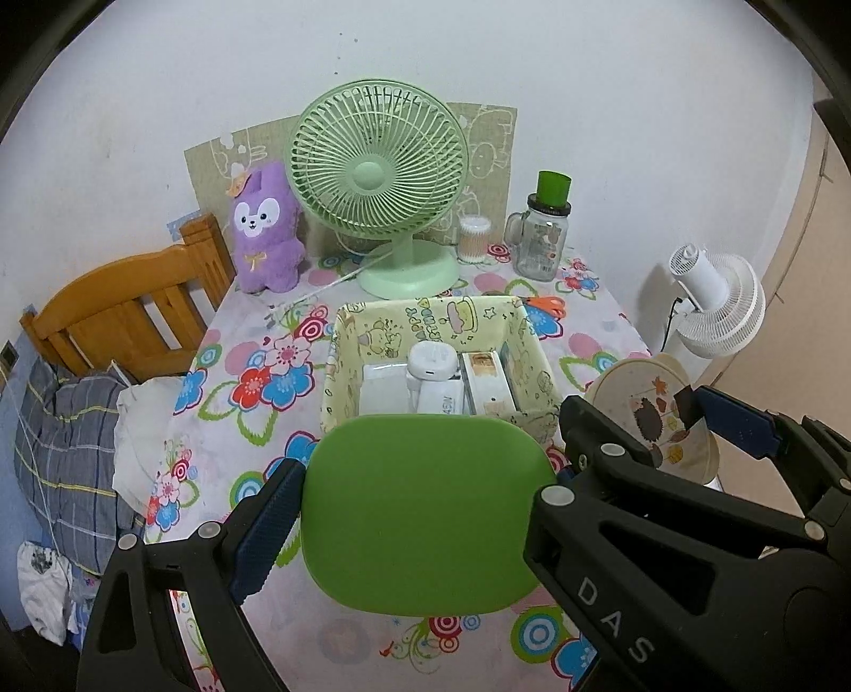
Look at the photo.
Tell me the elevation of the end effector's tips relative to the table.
The tips are 7.4 in up.
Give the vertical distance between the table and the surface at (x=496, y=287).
It's 0.0 in up.
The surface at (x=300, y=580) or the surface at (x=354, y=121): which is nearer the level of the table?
The surface at (x=300, y=580) is lower.
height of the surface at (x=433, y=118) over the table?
Its height is 10.8 in.
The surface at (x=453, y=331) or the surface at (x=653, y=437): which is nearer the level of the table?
It's the surface at (x=453, y=331).
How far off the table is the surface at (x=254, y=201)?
It's 6.3 in up.
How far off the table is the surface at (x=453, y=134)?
Its height is 10.0 in.
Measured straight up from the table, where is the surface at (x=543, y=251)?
It's 2.5 in up.
